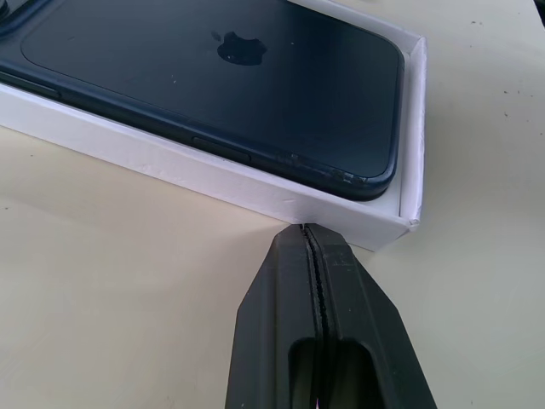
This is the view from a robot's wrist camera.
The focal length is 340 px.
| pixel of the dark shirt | No dark shirt in this image. |
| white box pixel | column 255, row 183 |
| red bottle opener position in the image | Red bottle opener not found. |
